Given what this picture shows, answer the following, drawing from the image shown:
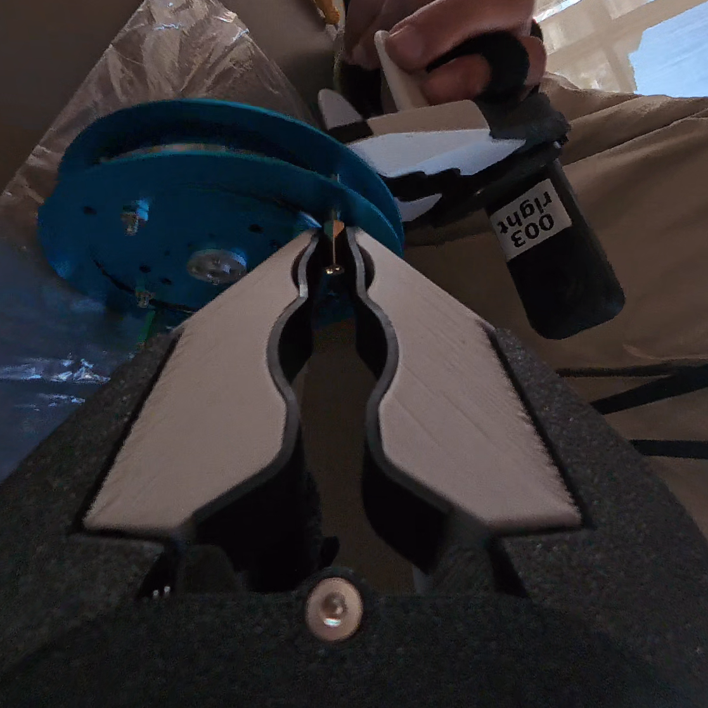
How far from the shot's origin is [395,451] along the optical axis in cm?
7.6

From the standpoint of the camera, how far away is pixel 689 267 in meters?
0.36

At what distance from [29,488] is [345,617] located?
0.04 metres

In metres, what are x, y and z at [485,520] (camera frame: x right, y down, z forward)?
(0.016, 0.020, 0.068)

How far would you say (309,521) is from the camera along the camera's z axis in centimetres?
27.0

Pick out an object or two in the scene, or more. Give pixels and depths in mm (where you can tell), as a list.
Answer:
- small brass pin (334, 268): 130 mm
- clear plastic bag (10, 329)

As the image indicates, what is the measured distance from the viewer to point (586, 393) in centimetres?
37.3

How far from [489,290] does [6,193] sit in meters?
0.34

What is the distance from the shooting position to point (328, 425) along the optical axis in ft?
1.04

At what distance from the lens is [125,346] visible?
20.3 cm

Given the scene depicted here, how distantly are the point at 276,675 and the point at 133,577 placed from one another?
21mm

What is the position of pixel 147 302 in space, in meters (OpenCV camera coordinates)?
(-0.076, -0.020, 0.185)

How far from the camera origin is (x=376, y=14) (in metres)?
0.21

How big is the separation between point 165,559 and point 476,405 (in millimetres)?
48

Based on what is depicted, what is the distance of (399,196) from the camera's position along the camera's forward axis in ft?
0.66
